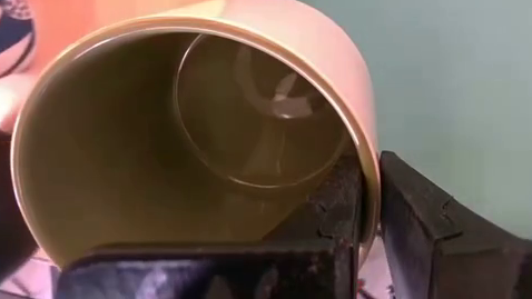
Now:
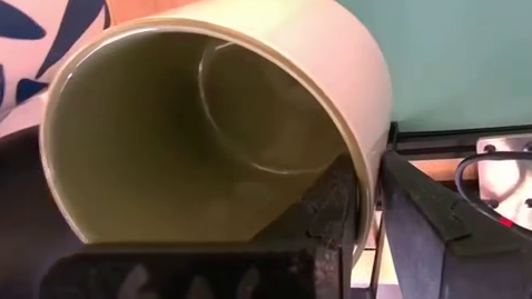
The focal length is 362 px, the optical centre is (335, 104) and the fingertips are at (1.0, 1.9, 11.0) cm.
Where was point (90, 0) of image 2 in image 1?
[17, 27]
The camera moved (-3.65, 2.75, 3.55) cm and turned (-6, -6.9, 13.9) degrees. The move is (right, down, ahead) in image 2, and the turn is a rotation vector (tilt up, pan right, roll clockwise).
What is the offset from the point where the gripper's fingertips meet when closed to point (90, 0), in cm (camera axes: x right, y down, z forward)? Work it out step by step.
In image 1: (17, 27)
Lens distortion: small
With the camera's turn undone = (17, 27) rotated by (6, 6.9, -13.9) degrees = (70, 64)
Disparity in y = 64 - 0 = 64 px
Pixels from centre = 64 - 104 = -40 px
Depth = (focal length × move down - pixels from centre × move ahead) / disparity = (362 × 2.75 - (-40) × 3.55) / 64 = (995.5 - (-142)) / 64 = 1137.5 / 64 = 17.8 cm
Right of the camera ≈ -12.2 cm
Down from the camera ≈ -5.2 cm
From the fingertips = (right, down, depth) - fingertips = (-12.2, -5.2, 17.8) - (1.0, 1.9, 11.0) = (-13.2, -7.1, 6.8) cm
If I closed now, would that point be between the fingertips? no
